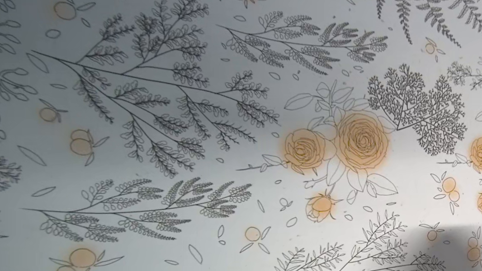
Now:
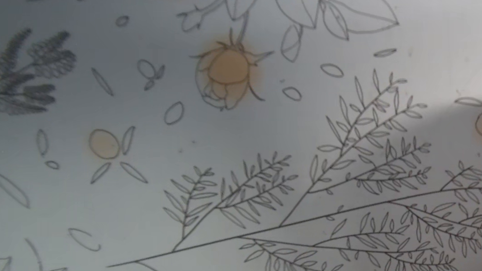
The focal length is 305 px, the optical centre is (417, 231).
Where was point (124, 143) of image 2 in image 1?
[263, 234]
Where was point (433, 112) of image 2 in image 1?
[409, 229]
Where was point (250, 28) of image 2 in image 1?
[334, 189]
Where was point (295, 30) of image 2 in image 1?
[354, 192]
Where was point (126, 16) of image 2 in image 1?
[280, 180]
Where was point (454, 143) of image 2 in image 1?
[417, 243]
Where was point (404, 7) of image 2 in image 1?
[400, 187]
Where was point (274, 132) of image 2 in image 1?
[337, 233]
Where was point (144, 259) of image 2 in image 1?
out of view
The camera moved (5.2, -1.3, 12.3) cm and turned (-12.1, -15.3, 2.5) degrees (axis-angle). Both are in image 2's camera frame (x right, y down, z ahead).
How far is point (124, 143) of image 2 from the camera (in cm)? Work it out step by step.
Match in image 1: (263, 234)
Lens distortion: small, but non-square pixels can throw off triangulation
Depth: about 10.4 cm
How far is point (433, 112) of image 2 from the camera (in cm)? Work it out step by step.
Match in image 1: (409, 229)
Lens distortion: small, but non-square pixels can throw off triangulation
Depth: about 11.1 cm
